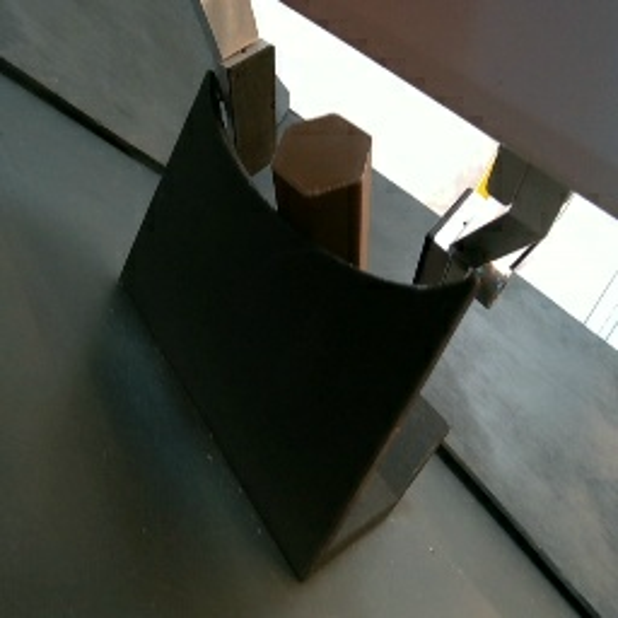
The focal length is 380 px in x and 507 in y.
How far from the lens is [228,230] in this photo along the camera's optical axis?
13.1 cm

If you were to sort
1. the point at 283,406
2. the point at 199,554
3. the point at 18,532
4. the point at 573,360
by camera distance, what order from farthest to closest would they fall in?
1. the point at 573,360
2. the point at 283,406
3. the point at 199,554
4. the point at 18,532

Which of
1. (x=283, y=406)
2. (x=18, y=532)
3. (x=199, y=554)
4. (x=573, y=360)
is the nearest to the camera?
(x=18, y=532)

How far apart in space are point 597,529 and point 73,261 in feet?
1.13

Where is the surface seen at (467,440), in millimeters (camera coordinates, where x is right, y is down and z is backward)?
(131, 76, -297)

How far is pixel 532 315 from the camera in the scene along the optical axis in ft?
1.23

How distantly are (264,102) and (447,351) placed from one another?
26.1 centimetres

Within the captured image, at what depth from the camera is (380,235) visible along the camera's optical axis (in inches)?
16.92

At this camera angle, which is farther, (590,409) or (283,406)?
(590,409)

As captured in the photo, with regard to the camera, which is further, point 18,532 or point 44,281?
point 44,281

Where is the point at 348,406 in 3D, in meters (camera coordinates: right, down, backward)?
(0.013, 0.019, -0.102)

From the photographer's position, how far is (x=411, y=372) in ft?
0.31

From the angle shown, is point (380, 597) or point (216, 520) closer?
point (216, 520)

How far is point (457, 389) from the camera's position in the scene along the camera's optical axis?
0.32 metres

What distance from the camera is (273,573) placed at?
97 millimetres

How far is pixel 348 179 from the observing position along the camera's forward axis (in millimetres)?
112

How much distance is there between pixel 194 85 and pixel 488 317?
0.36 m

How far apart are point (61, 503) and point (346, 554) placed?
0.09 metres

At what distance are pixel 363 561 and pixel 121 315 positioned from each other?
10.8 centimetres

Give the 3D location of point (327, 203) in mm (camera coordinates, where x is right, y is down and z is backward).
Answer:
(8, -24, -113)

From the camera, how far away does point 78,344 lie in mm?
112

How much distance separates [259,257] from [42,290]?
0.07 m

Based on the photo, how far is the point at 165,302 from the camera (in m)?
0.14
